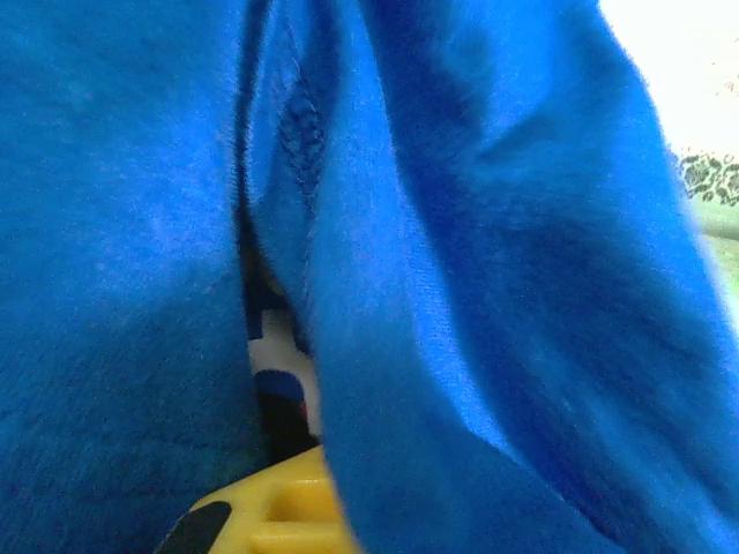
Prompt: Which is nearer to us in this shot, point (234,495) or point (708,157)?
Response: point (234,495)

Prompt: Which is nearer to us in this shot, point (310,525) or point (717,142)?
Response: point (310,525)

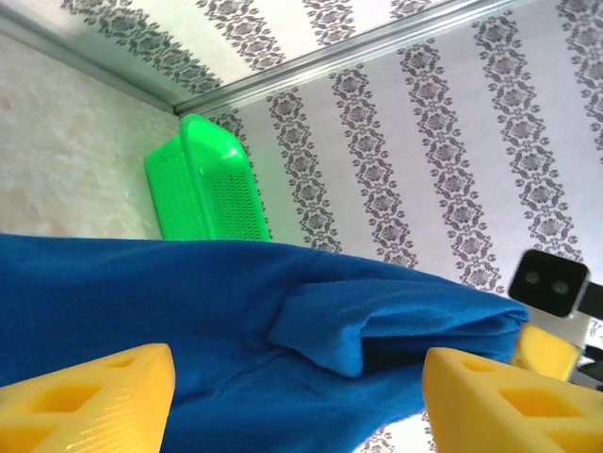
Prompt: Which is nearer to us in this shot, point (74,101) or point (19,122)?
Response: point (19,122)

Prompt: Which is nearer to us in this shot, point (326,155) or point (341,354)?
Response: point (341,354)

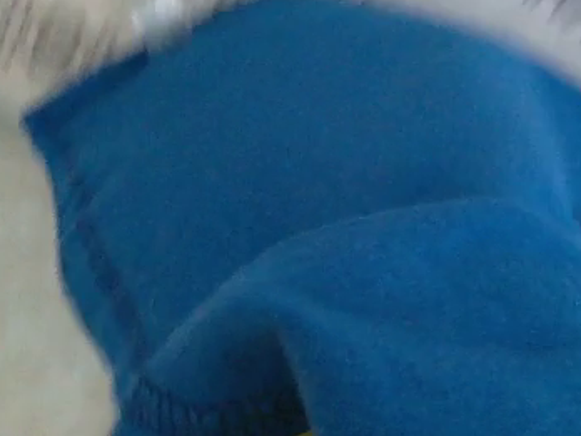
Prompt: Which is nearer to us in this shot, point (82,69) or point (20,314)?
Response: point (20,314)

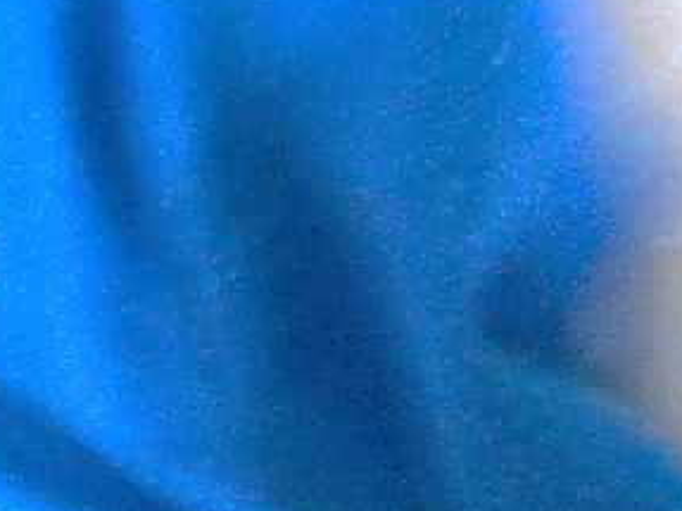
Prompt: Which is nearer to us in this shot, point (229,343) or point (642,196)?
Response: point (642,196)

